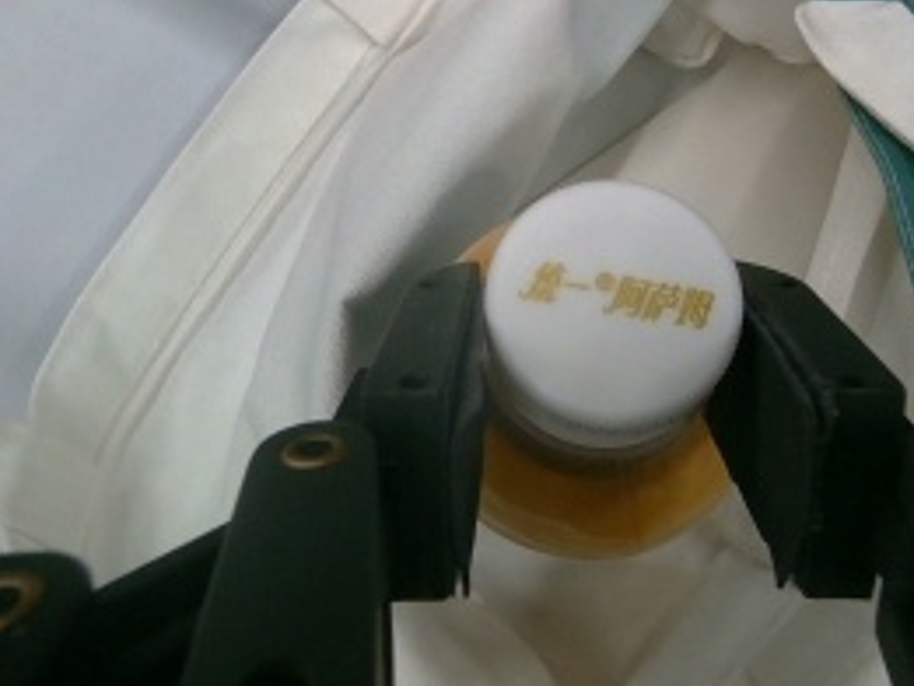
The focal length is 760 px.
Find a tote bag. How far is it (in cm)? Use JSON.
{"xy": [576, 19], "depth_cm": 20.0}
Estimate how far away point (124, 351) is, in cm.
21.0
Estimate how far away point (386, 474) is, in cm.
7.4
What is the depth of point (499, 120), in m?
0.182
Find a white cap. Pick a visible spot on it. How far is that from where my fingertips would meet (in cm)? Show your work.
Where the fingertips would meet: pixel (593, 327), depth ≈ 11.4 cm
White cap: pixel (614, 281), depth ≈ 9.1 cm
Forward = object depth - fingertip depth = 9.1 - 11.4 = -2.3 cm
Right of the fingertips ≈ 0.1 cm
Down from the fingertips ≈ -0.7 cm
Straight-line distance = √(forward² + right² + down²) = √((-2.3)² + 0.1² + (-0.7)²) = 2.4 cm
